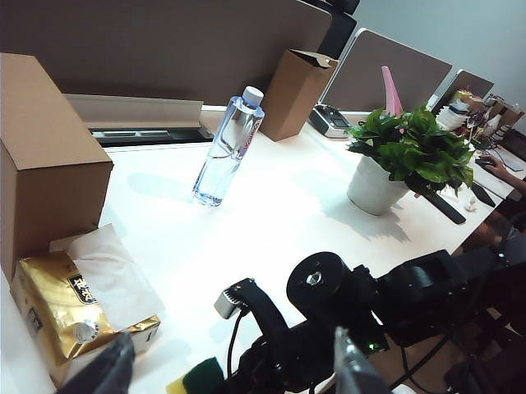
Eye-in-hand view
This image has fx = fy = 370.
How far do I shift left or right to line up with the tissue pack located at (70, 328)? -> Left by 7.3 inches.
Estimate depth: the tissue pack located at (70, 328). -> 14.3 inches.
